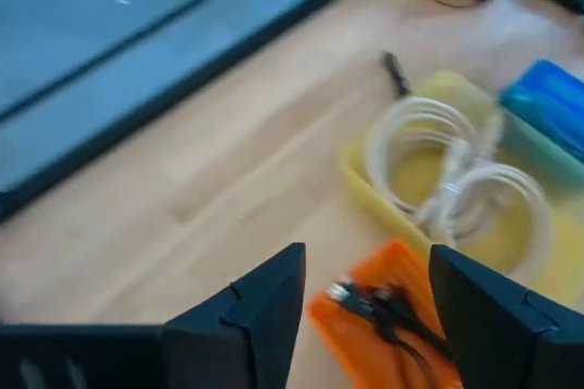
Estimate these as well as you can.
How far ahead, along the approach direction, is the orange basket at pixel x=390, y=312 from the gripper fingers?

7.5 in

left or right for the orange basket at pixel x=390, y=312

right

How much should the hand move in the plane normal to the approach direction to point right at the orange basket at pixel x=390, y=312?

right by 1.8 in / down by 6.7 in

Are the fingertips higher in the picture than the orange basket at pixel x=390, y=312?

yes

